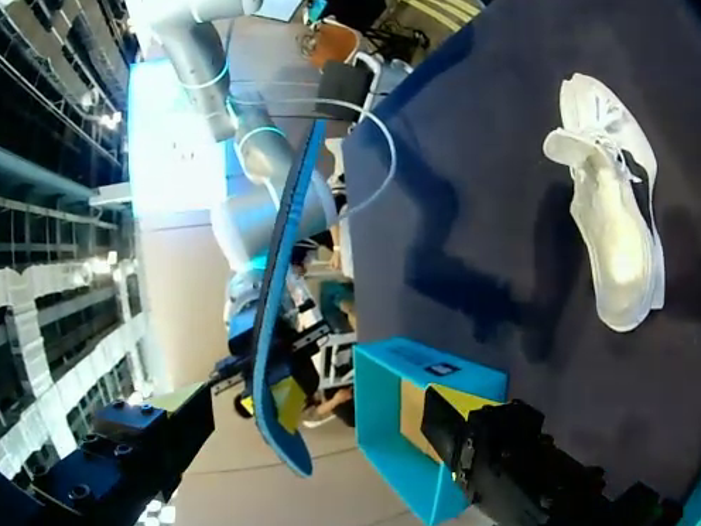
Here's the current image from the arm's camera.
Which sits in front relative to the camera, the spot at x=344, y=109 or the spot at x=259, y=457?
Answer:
The spot at x=344, y=109
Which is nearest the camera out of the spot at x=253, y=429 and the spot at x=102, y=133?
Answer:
The spot at x=253, y=429
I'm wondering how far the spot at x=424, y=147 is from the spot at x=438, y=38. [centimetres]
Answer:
Approx. 144 centimetres
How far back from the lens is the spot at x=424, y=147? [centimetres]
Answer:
Approx. 62 centimetres
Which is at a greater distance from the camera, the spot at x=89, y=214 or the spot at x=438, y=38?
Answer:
The spot at x=89, y=214
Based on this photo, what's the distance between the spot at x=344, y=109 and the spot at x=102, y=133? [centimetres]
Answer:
Approx. 632 centimetres
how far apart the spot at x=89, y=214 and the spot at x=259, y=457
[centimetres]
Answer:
Approx. 588 centimetres
